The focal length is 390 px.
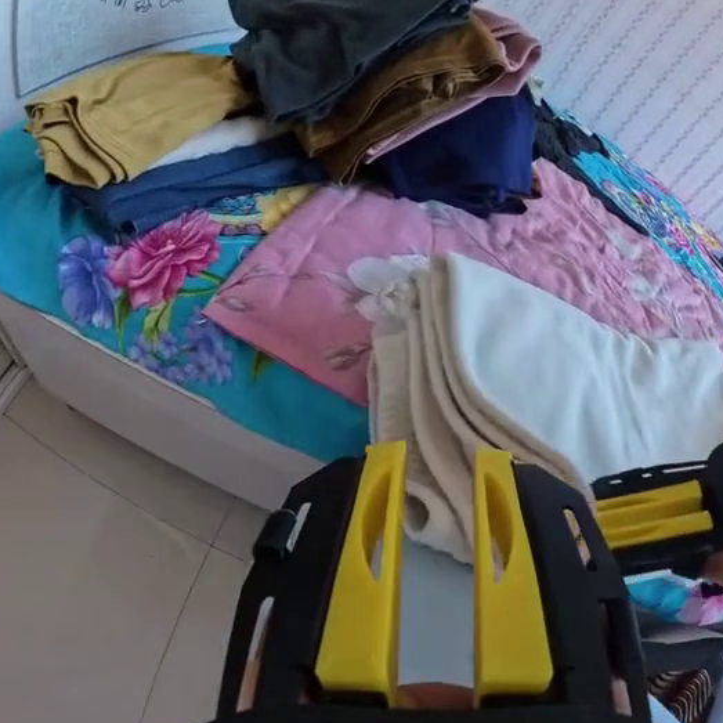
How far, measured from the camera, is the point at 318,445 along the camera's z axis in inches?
15.06

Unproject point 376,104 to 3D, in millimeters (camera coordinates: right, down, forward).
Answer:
(3, -291, 401)

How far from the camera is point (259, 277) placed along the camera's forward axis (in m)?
0.39

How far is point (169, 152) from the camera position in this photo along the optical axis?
39.3 centimetres

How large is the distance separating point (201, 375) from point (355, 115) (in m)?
0.33

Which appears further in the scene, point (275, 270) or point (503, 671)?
point (275, 270)

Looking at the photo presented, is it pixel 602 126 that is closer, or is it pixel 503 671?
pixel 503 671

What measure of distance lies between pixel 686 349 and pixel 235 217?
2.016 feet

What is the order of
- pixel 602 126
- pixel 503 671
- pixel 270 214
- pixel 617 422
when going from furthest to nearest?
pixel 602 126, pixel 270 214, pixel 617 422, pixel 503 671

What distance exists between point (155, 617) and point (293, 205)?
0.82 meters

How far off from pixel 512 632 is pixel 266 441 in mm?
365

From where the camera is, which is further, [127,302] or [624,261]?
[624,261]

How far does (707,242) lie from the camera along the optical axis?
51.74 inches

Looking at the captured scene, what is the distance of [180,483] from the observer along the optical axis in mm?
853

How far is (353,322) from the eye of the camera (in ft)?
1.27

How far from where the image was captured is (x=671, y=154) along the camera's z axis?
60.82 inches

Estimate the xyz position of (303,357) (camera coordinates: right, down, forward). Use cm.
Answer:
(-5.4, -0.5, 36.9)

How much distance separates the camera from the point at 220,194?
454 mm

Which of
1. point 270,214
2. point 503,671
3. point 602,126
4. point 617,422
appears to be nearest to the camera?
point 503,671

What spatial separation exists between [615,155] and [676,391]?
168.7 centimetres

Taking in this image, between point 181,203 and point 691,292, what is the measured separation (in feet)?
3.65

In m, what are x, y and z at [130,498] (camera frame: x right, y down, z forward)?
(-0.552, 0.282, 0.804)

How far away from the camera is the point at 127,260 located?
1.299 ft
